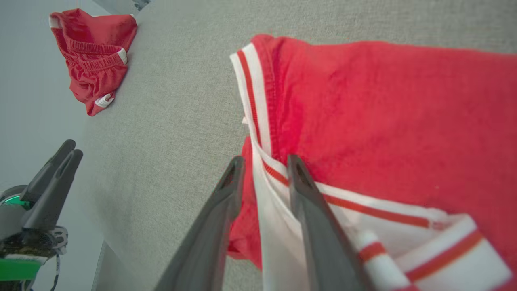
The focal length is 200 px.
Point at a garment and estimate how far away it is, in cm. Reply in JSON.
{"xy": [94, 39], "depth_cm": 35.4}
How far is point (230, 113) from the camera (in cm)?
18.8
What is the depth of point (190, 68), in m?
0.25
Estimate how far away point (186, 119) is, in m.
0.23
